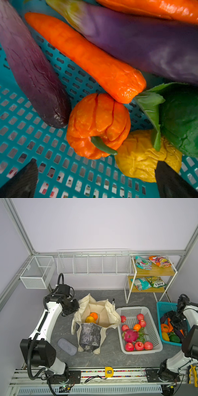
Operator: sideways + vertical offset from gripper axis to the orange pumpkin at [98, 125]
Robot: 3 millimetres to the right, then 8 millimetres up
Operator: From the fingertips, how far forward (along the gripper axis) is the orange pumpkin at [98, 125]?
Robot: 35 millimetres
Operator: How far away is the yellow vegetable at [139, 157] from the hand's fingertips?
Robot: 68 millimetres
